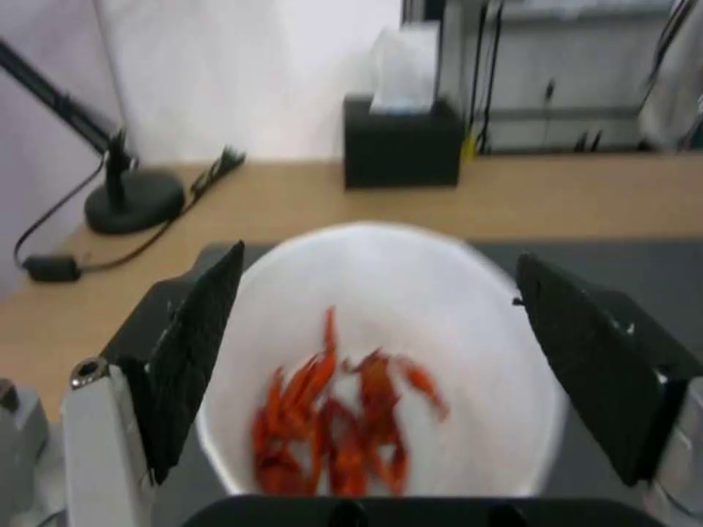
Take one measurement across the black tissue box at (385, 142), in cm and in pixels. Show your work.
Real span ≈ 19.5 cm
Endpoints: (344, 142), (462, 142)
Apparent span = 462 - 344 = 118 px
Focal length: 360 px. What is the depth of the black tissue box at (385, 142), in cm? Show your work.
Depth = focal length × real span / apparent span = 360 × 19.5 / 118 = 59.5 cm
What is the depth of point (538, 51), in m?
2.666
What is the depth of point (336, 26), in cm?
63.3
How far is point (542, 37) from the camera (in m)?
2.628
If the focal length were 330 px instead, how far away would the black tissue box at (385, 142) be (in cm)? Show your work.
Depth = focal length × real span / apparent span = 330 × 19.5 / 118 = 54.5 cm
